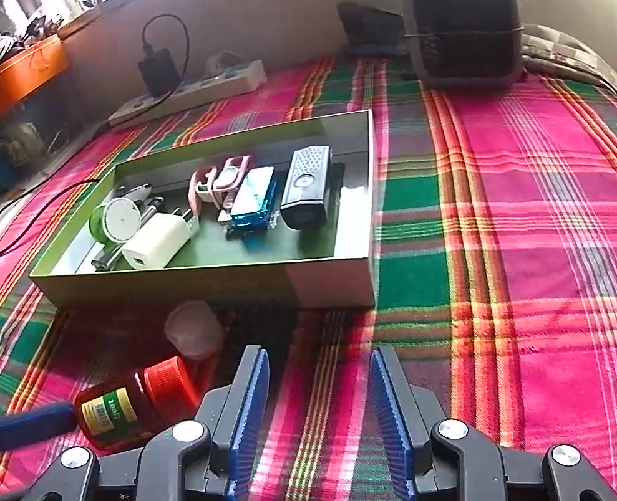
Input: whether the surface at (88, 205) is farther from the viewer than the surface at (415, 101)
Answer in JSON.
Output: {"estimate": false}
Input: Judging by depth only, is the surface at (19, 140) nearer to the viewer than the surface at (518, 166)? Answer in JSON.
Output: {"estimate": false}
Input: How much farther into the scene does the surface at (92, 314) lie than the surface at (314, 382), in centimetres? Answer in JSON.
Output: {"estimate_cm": 7.0}
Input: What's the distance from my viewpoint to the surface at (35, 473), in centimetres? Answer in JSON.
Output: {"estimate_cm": 15.1}
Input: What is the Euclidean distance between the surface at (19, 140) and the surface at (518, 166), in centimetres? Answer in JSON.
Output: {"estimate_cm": 74.2}
